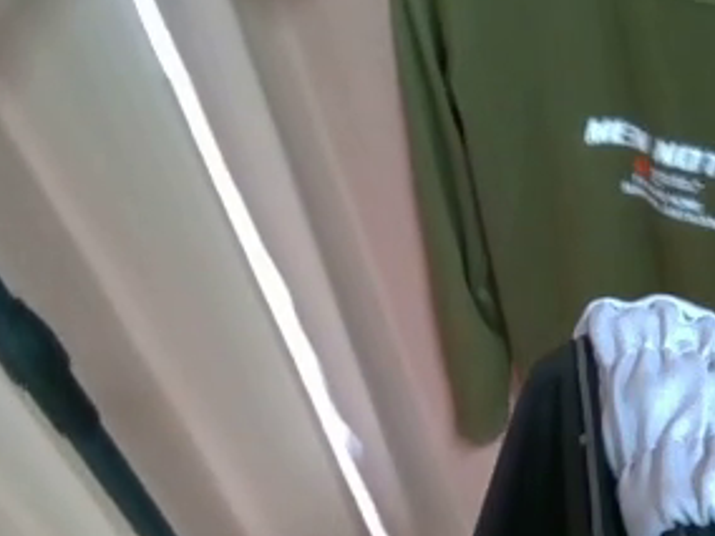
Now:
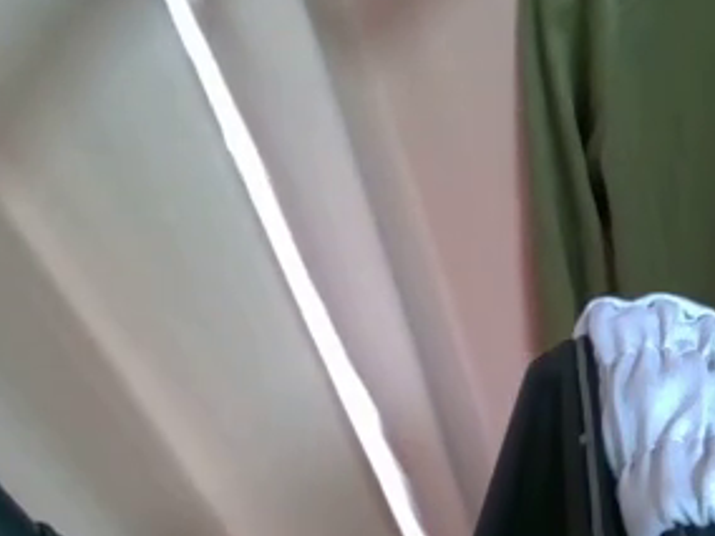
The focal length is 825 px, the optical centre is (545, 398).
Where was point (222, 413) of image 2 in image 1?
[167, 294]
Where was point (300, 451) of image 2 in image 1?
[230, 330]
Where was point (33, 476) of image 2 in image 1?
hidden
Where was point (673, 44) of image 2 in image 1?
out of view
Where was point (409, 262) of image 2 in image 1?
[317, 180]
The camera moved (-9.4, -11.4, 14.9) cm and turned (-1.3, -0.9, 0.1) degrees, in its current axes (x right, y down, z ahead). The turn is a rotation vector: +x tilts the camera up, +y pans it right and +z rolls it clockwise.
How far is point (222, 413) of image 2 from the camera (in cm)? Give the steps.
Match in image 1: (167, 294)
Lens distortion: small
With the camera's turn undone = (167, 294) rotated by (1.3, 0.9, -0.1) degrees = (181, 276)
Parallax in y = 276 − 413 = -137 px
Pixels from centre = 276 − 398 = -122 px
Depth = (focal length × move down − pixels from centre × move ahead) ÷ parallax = (825 × (-11.4) − (-122) × 14.9) ÷ (-137) = (-9405 − (-1817.8)) ÷ (-137) = -7587.2 ÷ (-137) = 55.4 cm
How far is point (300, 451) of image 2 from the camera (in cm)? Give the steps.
Match in image 1: (230, 330)
Lens distortion: small
With the camera's turn undone = (230, 330) rotated by (1.3, 0.9, -0.1) degrees = (244, 312)
Parallax in y = 312 − 451 = -139 px
Pixels from centre = 312 − 398 = -86 px
Depth = (focal length × move down − pixels from centre × move ahead) ÷ parallax = (825 × (-11.4) − (-86) × 14.9) ÷ (-139) = (-9405 − (-1281.4)) ÷ (-139) = -8123.6 ÷ (-139) = 58.4 cm
